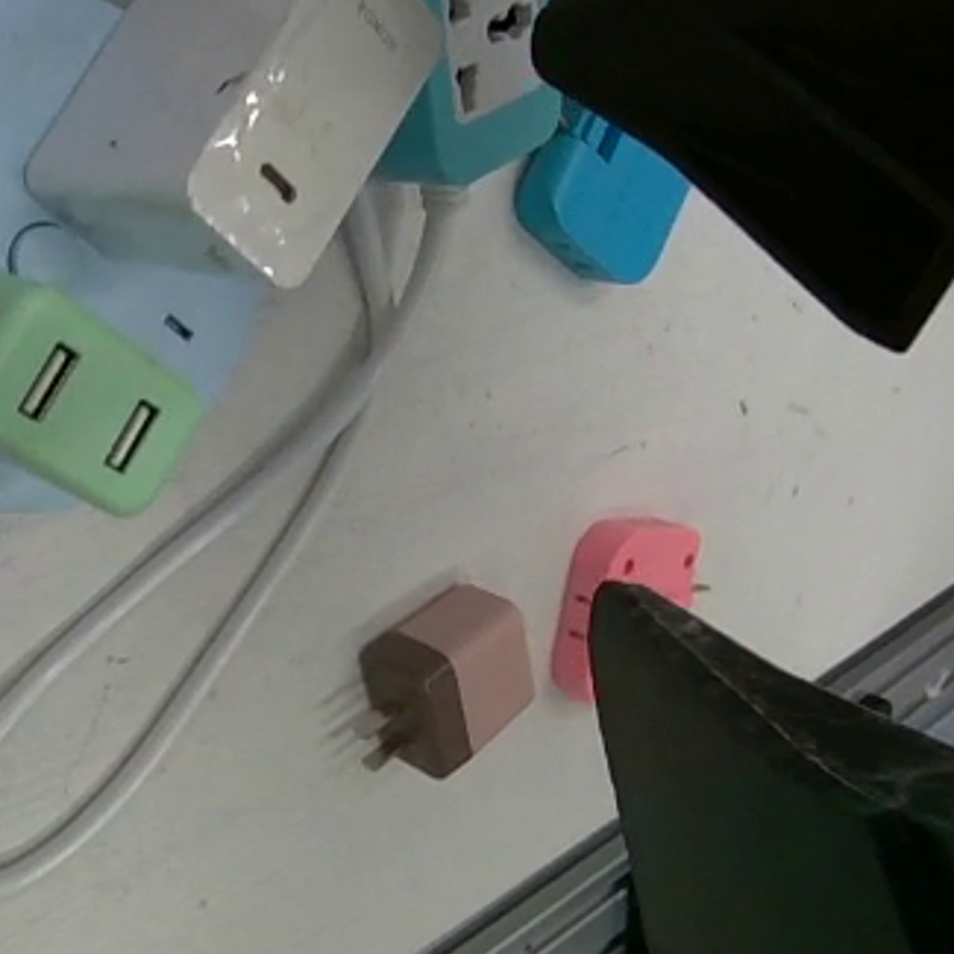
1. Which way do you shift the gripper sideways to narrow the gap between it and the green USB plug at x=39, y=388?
Left.
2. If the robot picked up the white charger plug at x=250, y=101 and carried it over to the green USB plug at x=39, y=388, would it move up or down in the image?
Down.
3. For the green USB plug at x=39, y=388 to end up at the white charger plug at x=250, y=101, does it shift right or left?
Right.
